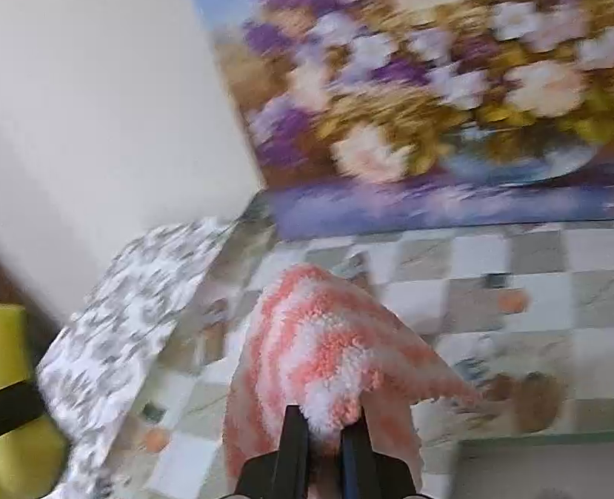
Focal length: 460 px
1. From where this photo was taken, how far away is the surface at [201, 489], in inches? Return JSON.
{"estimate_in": 14}
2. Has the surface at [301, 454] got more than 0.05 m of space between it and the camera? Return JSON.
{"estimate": true}
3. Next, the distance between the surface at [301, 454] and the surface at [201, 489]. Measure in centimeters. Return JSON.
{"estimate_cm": 33}
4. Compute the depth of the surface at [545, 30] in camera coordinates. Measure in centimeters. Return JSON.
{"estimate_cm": 35}
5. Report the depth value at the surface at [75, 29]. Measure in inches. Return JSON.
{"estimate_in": 24}
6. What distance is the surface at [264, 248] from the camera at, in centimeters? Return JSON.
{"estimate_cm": 61}
